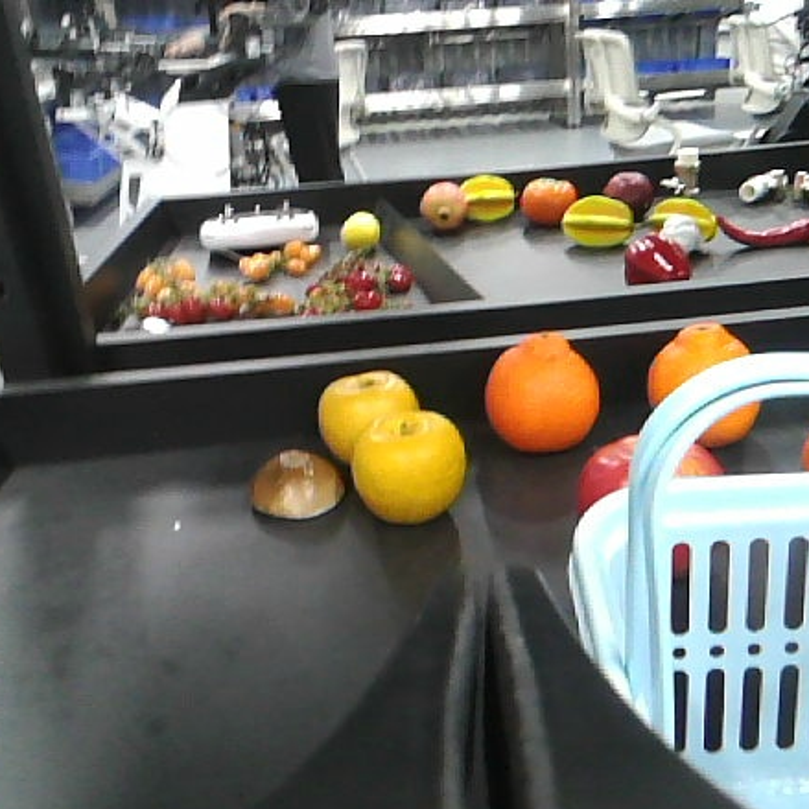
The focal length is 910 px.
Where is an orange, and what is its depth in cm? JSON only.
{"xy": [544, 387], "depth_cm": 72.2}
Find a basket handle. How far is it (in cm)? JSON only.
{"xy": [739, 382], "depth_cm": 24.3}
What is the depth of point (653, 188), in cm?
146.5
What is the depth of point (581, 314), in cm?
91.8
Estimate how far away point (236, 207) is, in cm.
153.2
